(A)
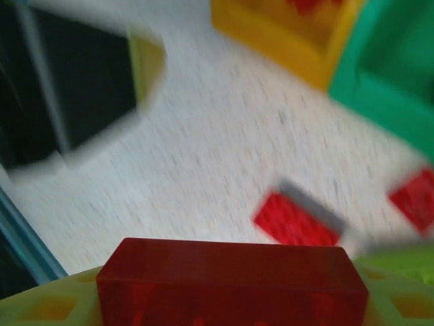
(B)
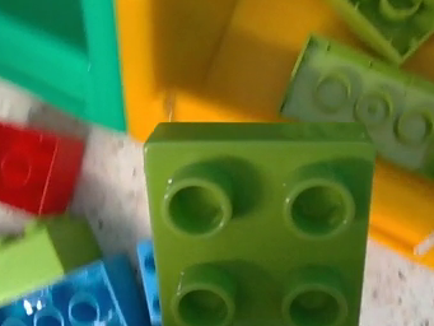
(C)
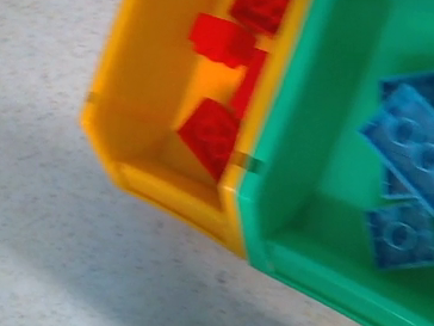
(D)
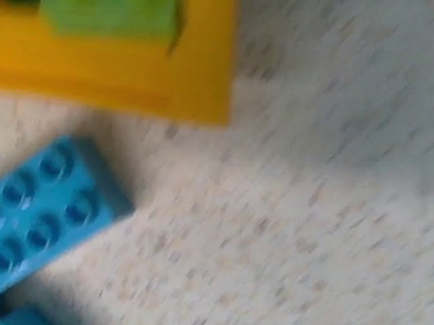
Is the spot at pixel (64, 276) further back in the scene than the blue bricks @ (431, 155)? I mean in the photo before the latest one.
Yes.
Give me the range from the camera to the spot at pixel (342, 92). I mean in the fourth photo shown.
16 centimeters.
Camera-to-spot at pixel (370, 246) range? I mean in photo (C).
26 centimeters.
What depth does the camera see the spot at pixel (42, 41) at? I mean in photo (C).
45 centimeters.
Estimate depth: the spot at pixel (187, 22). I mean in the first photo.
31 centimeters.
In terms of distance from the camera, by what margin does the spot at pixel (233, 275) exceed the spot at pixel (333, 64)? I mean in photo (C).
8 centimeters.
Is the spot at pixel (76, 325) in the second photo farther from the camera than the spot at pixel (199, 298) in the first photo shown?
Yes.
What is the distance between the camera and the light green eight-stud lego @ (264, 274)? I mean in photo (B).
7 centimeters.
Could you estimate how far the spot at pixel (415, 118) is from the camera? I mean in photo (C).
21 centimeters.
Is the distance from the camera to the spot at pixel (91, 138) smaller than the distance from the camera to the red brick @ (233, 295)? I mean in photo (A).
No.
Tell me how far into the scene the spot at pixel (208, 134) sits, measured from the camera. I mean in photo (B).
7 centimeters.
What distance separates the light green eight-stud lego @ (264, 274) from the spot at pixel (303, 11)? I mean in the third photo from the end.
14 centimeters.
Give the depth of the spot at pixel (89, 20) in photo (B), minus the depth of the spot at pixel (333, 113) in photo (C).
-11 centimeters.
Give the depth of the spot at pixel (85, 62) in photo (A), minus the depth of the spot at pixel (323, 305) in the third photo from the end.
4 centimeters.
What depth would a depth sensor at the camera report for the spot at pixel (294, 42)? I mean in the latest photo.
16 centimeters.
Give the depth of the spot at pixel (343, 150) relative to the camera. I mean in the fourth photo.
16 centimeters.
